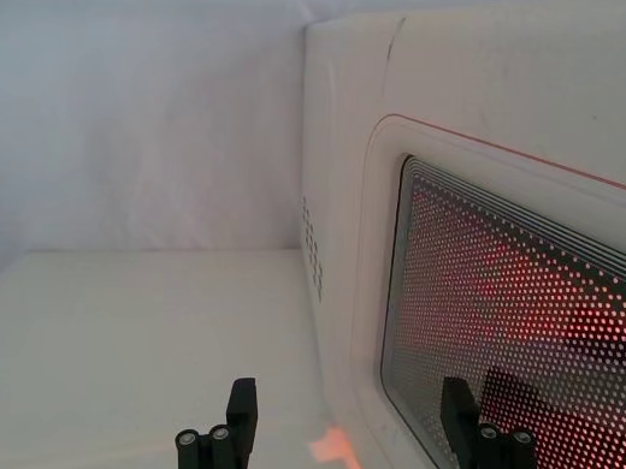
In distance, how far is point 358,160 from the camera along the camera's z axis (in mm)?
249

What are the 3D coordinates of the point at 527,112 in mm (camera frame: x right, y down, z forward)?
(57, -32, 124)

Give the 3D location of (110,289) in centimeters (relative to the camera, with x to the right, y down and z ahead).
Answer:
(-20.1, 5.4, 47.7)

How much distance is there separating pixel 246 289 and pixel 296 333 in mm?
88

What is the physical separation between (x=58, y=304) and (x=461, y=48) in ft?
1.414

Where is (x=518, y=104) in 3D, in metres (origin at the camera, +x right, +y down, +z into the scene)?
(0.056, -0.035, 0.127)

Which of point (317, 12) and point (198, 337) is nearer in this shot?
point (198, 337)

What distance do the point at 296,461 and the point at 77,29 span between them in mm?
444

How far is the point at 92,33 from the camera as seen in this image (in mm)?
472

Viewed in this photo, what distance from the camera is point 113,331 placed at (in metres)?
0.417

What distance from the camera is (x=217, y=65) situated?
19.37 inches

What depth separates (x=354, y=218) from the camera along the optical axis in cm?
26.1

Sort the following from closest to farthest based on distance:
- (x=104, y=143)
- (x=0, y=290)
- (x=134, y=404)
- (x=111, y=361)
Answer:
(x=134, y=404) < (x=111, y=361) < (x=0, y=290) < (x=104, y=143)

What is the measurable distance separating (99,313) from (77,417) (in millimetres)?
128

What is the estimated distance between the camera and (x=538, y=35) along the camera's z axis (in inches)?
4.70

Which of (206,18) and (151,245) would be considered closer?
(206,18)

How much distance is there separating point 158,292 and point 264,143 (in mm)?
194

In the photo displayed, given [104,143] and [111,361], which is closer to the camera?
[111,361]

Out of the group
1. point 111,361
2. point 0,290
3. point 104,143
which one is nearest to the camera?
point 111,361

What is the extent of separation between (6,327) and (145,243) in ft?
0.572

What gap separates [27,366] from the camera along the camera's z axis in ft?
1.219

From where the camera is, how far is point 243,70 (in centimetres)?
49.5

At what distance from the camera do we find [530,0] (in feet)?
1.651
